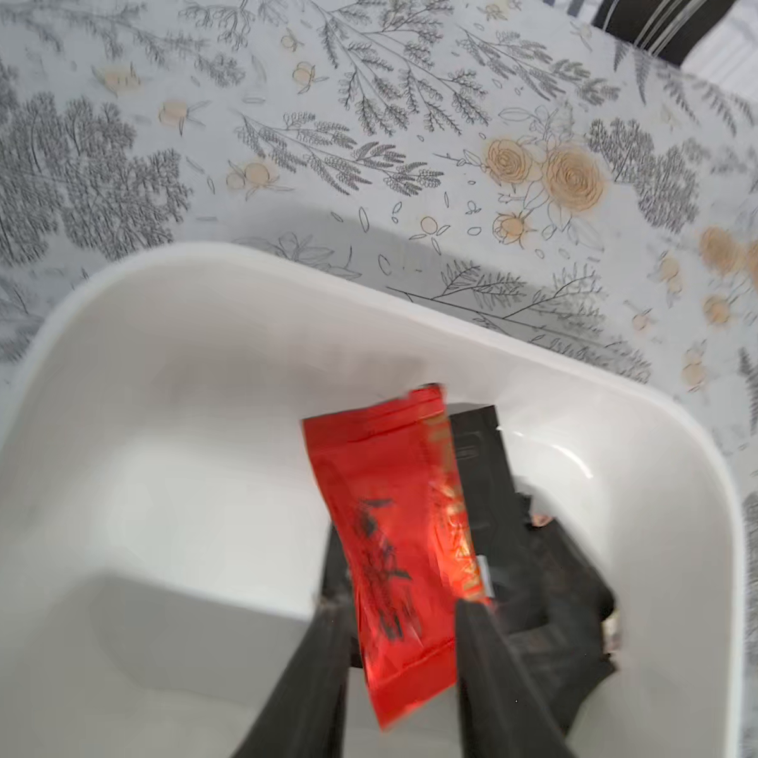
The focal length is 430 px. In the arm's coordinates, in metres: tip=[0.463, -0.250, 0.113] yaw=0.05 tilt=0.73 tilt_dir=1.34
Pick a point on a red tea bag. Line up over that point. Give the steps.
Red tea bag: at (391, 525)
Where the gripper would land: (354, 573)
Error right in the picture ≈ 0.014 m
Error up in the picture ≈ 0.015 m
Picture right, in the arm's axes = (cos(yaw), sin(yaw)) = (cos(0.05), sin(0.05)) = (0.999, 0.050)
Picture up, in the arm's axes = (-sin(yaw), cos(yaw)) = (-0.050, 0.999)
Move = error right × picture right + error up × picture up = 0.014 × (0.999, 0.050) + 0.015 × (-0.050, 0.999) = (0.013, 0.016) m
Target = tip + move = (0.463, -0.250) + (0.013, 0.016) = (0.476, -0.234) m
Length of the move = √(0.013² + 0.016²) = 0.021 m
Lined up already (within 0.02 m)? 0.021 ≥ 0.02, so no
